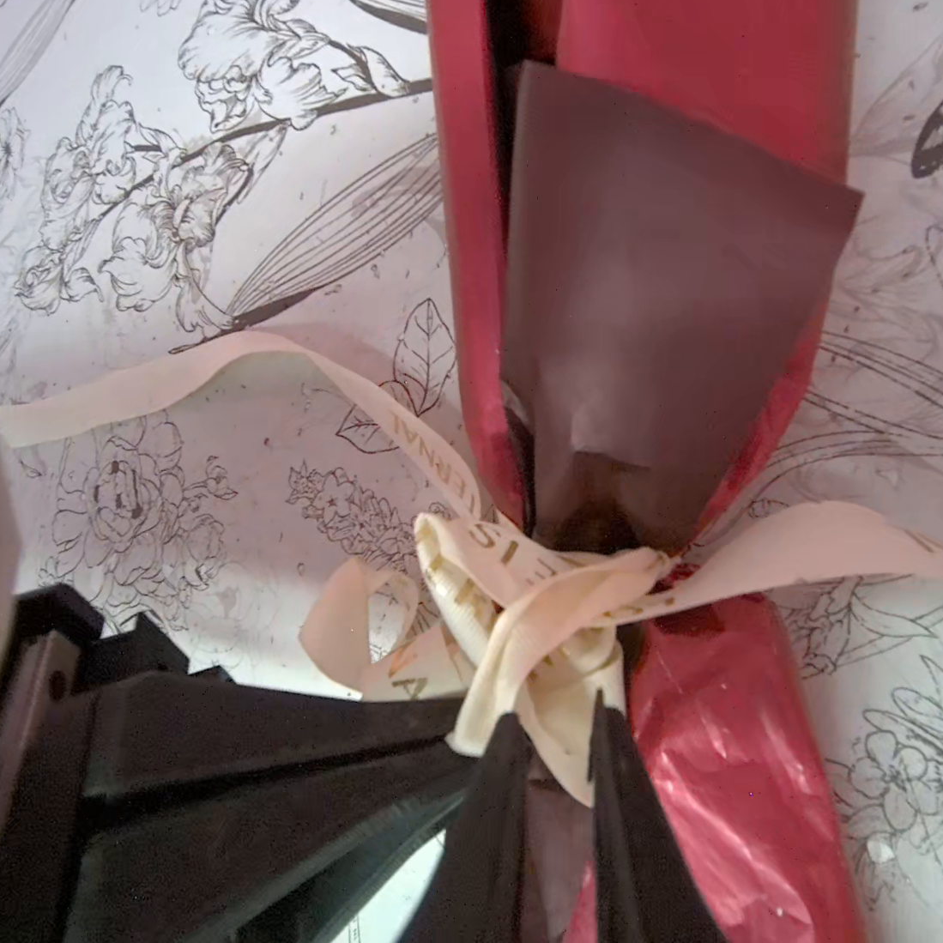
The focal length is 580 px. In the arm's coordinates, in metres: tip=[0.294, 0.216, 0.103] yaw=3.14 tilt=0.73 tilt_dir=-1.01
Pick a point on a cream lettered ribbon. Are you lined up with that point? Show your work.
Cream lettered ribbon: pixel (532, 608)
Where the gripper would land if lowered straight down: (610, 690)
Offset right in the picture ≈ -0.011 m
Offset up in the picture ≈ 0.017 m
Picture right, in the arm's axes = (cos(yaw), sin(yaw)) = (cos(3.14), sin(3.14)) = (-1.000, 0.002)
Picture up, in the arm's axes = (-sin(yaw), cos(yaw)) = (-0.002, -1.000)
Move = offset right · picture right + offset up · picture up = -0.011 · (-1.000, 0.002) + 0.017 · (-0.002, -1.000) = (0.011, -0.017) m
Goal = tip + move = (0.294, 0.216) + (0.011, -0.017) = (0.305, 0.199) m
Length of the move = √(0.011² + (-0.017)²) = 0.02025 m
Lined up (within 0.02 m)? 0.02025 ≥ 0.02, so no
